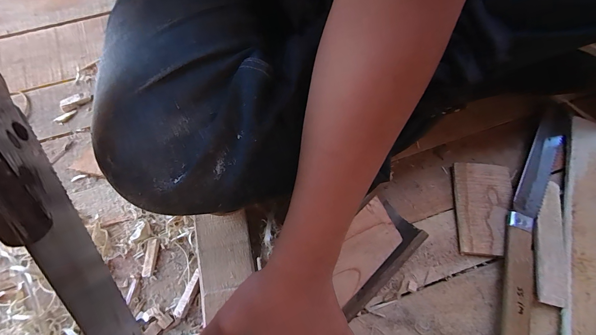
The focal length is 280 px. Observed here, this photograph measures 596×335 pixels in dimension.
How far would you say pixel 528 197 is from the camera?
13.59 inches

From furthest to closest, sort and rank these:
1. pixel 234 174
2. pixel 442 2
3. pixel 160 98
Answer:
pixel 234 174
pixel 160 98
pixel 442 2

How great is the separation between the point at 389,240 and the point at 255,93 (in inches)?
8.17

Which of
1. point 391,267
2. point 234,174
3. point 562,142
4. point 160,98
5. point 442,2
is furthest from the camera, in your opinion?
point 562,142

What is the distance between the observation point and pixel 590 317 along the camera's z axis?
30.7 centimetres

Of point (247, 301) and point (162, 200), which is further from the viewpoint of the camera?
point (247, 301)

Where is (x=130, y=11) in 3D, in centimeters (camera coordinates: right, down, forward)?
(-13.9, -13.0, 23.6)

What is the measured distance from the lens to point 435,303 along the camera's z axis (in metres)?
0.324

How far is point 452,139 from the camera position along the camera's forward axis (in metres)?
0.392

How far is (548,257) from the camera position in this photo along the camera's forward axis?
323 mm

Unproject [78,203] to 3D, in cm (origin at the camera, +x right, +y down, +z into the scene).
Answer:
(-27.9, 4.6, 36.0)

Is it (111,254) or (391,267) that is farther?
(111,254)

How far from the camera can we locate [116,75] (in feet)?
0.659

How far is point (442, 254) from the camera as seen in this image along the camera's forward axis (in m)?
0.343

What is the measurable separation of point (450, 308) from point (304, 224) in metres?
0.240

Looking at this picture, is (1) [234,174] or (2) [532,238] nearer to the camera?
(1) [234,174]

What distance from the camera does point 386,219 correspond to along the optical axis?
306 mm

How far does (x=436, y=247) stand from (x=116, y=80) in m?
0.367

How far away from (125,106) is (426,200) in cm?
34.3

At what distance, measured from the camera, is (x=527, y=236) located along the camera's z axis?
0.332m

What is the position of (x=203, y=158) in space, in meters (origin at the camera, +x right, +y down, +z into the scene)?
(-0.065, -0.006, 0.195)

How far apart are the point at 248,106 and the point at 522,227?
341 mm

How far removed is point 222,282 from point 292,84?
226 millimetres
